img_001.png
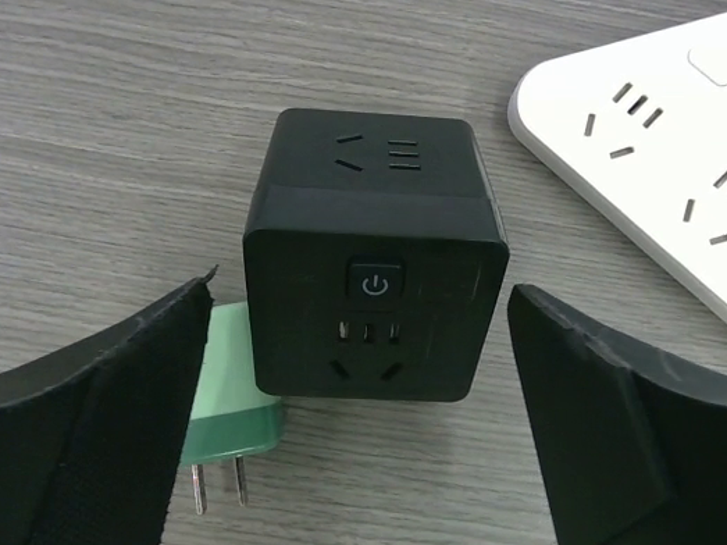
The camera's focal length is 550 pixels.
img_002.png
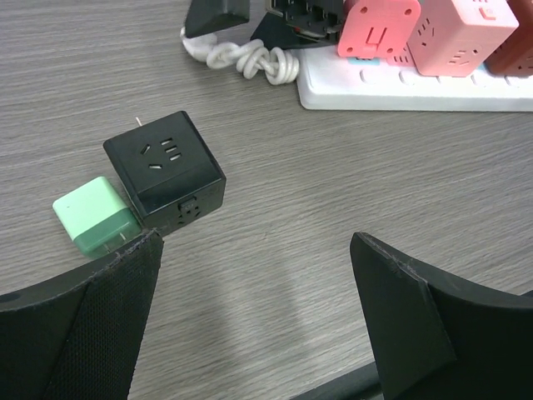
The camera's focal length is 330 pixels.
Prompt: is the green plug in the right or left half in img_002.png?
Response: Left

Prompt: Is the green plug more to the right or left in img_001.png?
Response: Left

